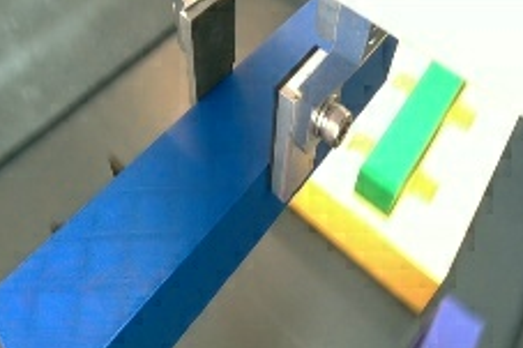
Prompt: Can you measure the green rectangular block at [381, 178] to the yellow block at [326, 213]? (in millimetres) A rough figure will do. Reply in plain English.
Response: ~65 millimeters

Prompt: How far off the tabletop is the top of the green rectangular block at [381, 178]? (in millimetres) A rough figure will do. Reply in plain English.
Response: Its top is 82 millimeters up.

